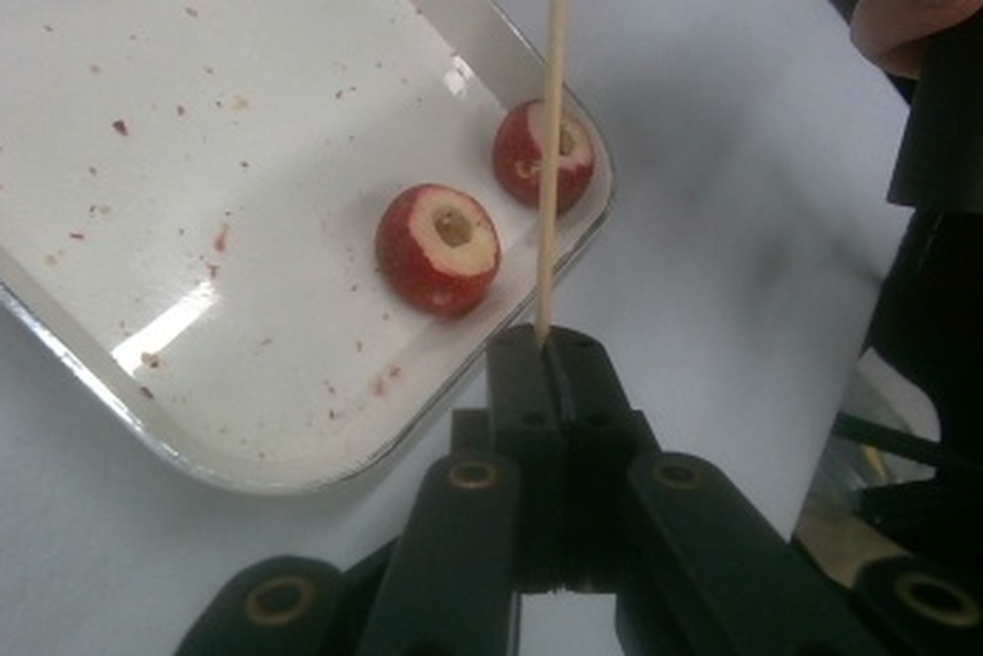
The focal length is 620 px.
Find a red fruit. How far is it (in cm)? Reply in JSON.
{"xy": [436, 233], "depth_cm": 13.8}
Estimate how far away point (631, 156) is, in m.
0.22
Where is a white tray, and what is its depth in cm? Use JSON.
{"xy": [165, 238], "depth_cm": 12.4}
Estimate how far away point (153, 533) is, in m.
0.11
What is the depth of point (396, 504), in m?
0.13
